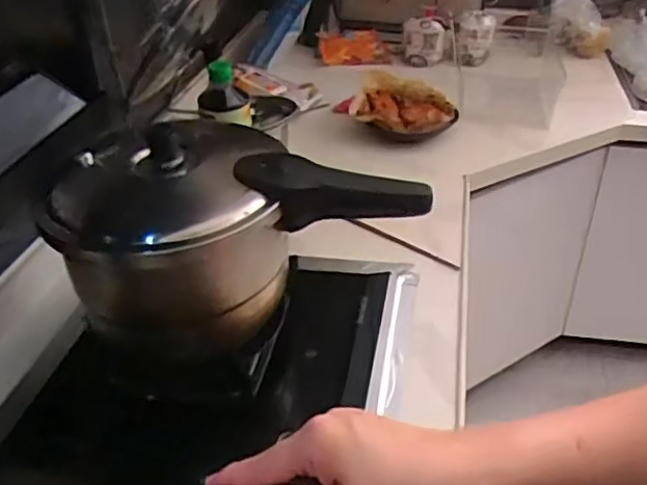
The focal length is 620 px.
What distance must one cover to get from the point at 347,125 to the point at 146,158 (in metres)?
0.565

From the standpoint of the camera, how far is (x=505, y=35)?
1520mm

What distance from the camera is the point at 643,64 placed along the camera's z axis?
1.471m

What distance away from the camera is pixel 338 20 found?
1702mm

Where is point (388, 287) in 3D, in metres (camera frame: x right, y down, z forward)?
(0.098, 0.065, 0.924)

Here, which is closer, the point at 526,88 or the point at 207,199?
the point at 207,199

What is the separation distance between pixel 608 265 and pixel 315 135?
0.922 m

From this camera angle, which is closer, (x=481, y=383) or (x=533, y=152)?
(x=533, y=152)

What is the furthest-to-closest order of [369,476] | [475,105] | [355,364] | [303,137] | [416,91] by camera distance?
[475,105]
[416,91]
[303,137]
[355,364]
[369,476]

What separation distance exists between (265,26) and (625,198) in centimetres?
95.0

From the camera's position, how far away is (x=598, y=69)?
1.578 metres

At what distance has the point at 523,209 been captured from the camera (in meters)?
1.448

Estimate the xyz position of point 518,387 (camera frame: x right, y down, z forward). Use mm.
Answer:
(539, 400, 1697)

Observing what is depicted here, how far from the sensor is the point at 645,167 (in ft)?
4.426

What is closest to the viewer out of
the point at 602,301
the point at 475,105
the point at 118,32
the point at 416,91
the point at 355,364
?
the point at 355,364

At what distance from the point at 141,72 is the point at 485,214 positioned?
2.678 feet

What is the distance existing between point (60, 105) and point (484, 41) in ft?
3.419

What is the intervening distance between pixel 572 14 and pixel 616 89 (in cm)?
24.8

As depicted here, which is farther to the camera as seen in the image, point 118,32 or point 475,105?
point 475,105

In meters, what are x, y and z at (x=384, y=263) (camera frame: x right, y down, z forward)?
(0.095, 0.031, 0.954)

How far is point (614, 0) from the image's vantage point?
5.183ft

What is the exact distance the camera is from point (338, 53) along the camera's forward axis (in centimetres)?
153.2

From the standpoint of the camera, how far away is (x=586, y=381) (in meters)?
1.728
